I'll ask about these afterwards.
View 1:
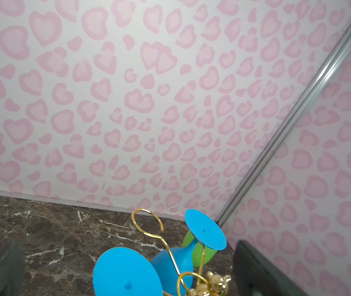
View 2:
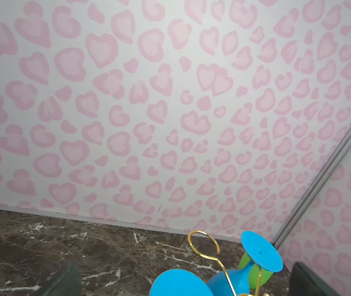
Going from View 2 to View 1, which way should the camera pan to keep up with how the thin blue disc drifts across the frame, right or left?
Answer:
left
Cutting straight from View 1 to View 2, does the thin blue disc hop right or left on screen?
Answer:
right
